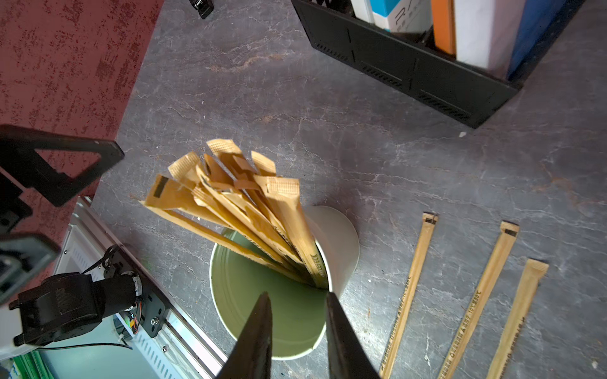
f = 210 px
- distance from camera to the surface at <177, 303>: 0.398 metres
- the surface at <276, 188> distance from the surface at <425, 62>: 0.203 metres
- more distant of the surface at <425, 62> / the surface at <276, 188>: the surface at <425, 62>
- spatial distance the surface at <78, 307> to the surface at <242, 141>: 0.341 metres
